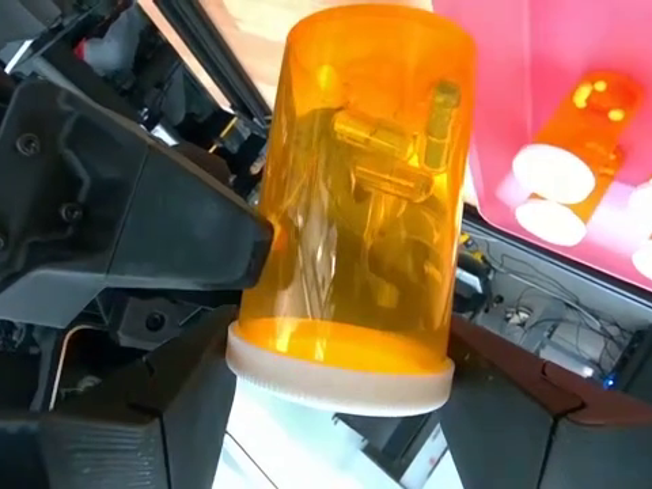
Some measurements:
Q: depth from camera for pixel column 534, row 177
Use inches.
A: Approximately 11.3 in.
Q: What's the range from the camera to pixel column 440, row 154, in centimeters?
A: 8.6 cm from the camera.
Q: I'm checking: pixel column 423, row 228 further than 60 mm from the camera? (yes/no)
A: yes
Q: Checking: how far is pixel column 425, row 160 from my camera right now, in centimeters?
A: I'd say 8.4 cm.
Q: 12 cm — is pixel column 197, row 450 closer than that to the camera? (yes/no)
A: yes
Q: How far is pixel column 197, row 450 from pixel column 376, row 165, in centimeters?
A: It comes to 5.6 cm.
